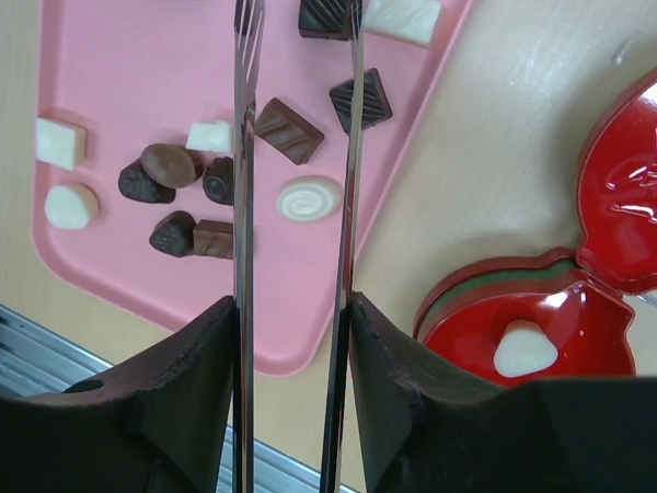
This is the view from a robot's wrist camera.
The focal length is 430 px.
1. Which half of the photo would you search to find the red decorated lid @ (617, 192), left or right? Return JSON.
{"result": "right"}
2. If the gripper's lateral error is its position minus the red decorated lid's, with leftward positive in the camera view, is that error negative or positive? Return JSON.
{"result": "positive"}
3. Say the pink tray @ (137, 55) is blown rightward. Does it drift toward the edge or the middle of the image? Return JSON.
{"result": "the middle"}
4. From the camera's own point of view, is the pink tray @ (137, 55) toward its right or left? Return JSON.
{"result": "left"}
